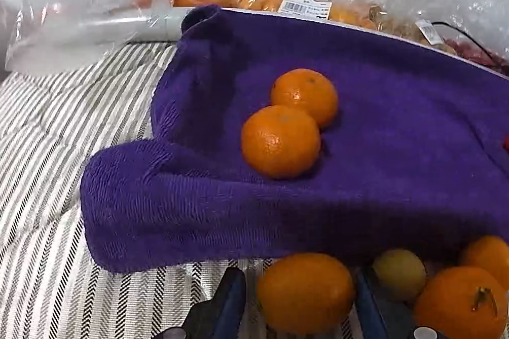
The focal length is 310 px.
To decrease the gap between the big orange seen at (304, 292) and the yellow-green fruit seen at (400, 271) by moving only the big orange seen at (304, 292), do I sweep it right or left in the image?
right
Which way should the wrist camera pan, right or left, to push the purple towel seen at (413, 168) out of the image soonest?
left
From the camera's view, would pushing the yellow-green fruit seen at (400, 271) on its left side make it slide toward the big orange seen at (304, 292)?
no
